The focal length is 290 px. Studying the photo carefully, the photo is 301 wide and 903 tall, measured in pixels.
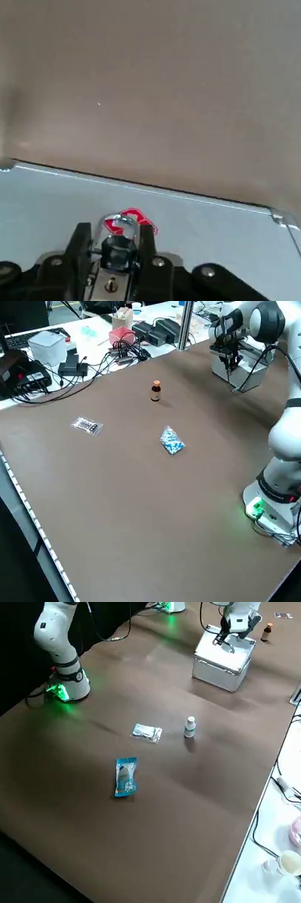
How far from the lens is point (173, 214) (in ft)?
0.705

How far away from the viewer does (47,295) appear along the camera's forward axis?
0.081m

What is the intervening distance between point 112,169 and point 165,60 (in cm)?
9.9

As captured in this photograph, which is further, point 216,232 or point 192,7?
point 216,232

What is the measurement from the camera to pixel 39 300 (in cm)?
7.8

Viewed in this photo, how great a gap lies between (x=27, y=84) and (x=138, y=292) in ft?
0.601

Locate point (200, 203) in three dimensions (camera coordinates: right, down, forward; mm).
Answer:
(39, 42, 232)

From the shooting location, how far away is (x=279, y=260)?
0.195 m

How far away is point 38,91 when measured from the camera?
0.706ft

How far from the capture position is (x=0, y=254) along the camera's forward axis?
0.514ft

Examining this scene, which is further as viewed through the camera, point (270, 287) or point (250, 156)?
point (250, 156)

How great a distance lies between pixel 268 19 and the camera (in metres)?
0.181

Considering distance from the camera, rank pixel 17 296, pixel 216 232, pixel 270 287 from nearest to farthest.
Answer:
1. pixel 17 296
2. pixel 270 287
3. pixel 216 232

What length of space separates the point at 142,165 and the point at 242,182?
3.18 inches

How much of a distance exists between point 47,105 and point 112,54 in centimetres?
6.6

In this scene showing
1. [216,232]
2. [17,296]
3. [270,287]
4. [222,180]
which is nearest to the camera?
[17,296]

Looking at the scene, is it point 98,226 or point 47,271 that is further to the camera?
point 98,226

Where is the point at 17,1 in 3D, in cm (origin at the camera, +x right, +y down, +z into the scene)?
(-9.0, -10.2, 18.7)

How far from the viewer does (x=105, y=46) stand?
196 mm

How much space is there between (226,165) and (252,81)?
68 millimetres

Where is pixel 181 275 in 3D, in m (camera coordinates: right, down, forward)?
(0.012, 0.048, 0.111)

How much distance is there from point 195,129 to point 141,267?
0.416 ft

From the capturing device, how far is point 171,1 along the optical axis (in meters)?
0.180
